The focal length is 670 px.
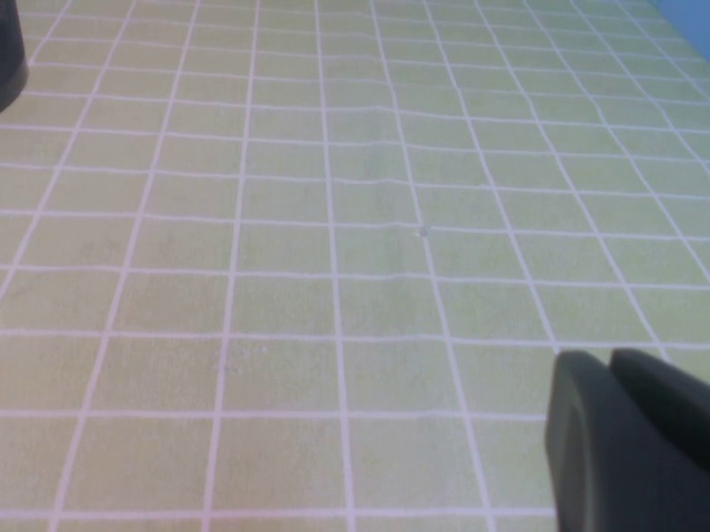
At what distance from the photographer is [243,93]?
0.48 metres

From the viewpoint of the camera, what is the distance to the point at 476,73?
0.55 metres

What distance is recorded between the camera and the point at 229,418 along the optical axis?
10.87 inches

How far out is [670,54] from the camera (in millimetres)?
615

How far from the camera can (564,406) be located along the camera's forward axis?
11.0 centimetres

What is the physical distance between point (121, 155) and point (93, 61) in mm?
128

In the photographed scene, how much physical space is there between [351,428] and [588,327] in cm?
13.8

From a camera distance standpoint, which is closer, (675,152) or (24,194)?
(24,194)

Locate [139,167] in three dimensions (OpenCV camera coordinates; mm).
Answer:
(-126, -66, 399)

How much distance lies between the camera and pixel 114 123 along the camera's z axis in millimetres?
432

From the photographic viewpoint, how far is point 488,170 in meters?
0.44

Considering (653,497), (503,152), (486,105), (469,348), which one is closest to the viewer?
(653,497)

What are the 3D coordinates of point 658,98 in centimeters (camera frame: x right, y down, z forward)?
(24.5, -14.7, 54.5)

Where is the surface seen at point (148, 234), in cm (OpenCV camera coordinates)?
(-10.8, -2.4, 35.6)

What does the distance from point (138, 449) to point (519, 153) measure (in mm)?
317

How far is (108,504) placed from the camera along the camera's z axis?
244 millimetres

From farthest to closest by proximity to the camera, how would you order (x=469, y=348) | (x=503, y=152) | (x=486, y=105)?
(x=486, y=105) > (x=503, y=152) > (x=469, y=348)

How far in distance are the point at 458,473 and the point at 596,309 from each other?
0.433 ft

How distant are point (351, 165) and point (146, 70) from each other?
179 mm

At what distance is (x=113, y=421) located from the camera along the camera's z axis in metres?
0.27

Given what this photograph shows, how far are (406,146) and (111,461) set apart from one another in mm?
281

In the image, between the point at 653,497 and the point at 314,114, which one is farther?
the point at 314,114

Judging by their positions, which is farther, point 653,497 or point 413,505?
point 413,505
